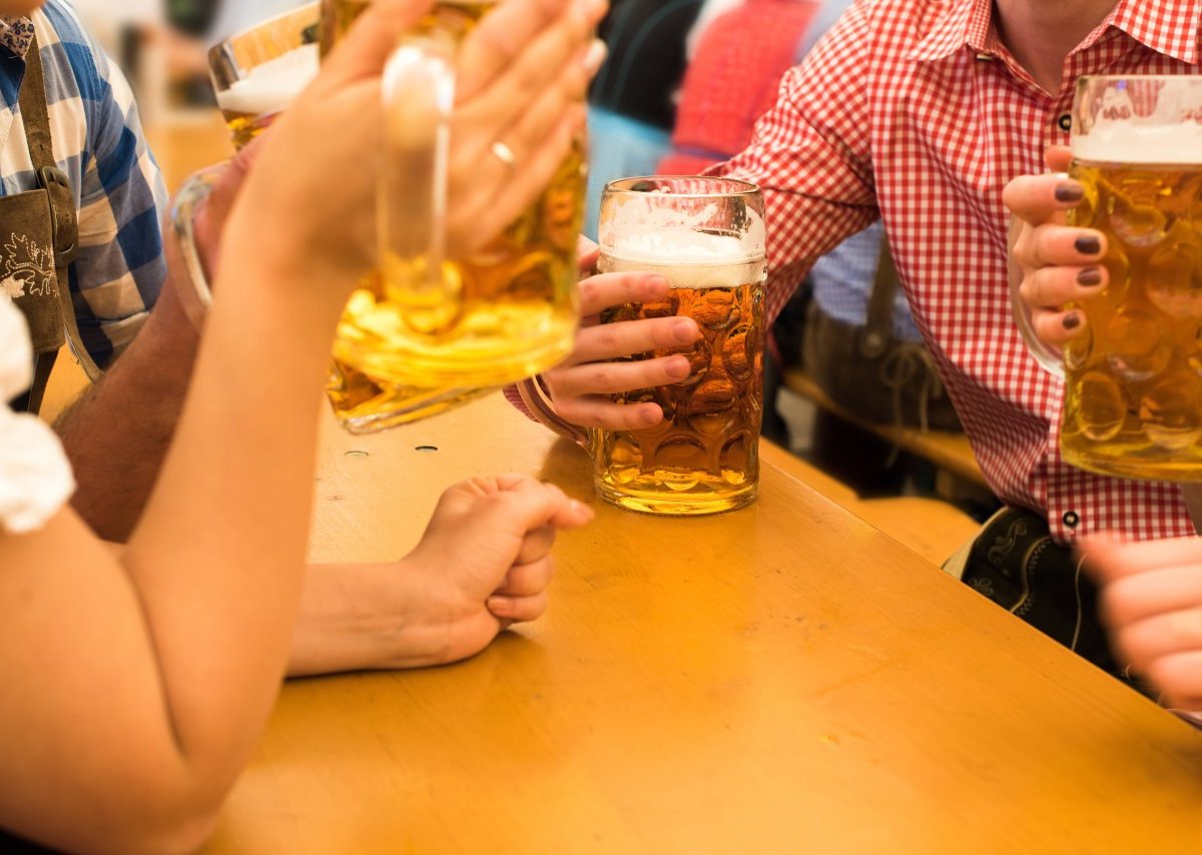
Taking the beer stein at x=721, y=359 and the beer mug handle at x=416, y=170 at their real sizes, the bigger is the beer stein.
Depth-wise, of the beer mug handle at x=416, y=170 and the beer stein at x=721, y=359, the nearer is the beer mug handle.
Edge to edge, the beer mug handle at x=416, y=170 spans 2.8 centimeters.
